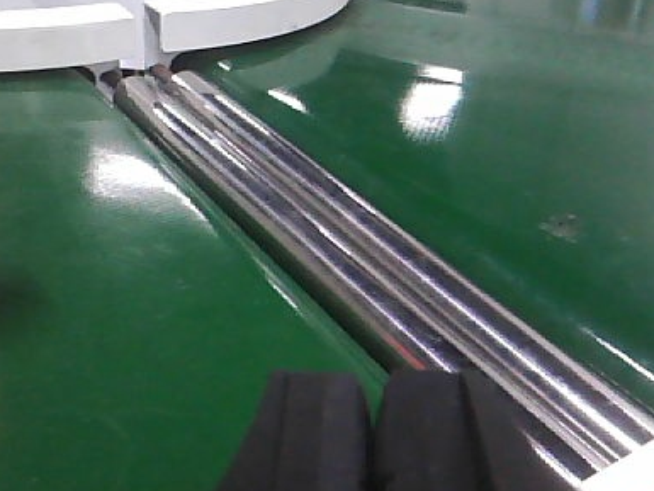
(1) From the camera's point of view, how much farther is point [430, 11] than point [585, 260]?
Solution: About 39.7 cm
(2) Who's closer to the camera, point [216, 452] or point [631, 325]?
Solution: Point [216, 452]
(3) Could you estimate how much farther point [233, 152] is from the camera than point [333, 327]?
Solution: About 14.6 cm
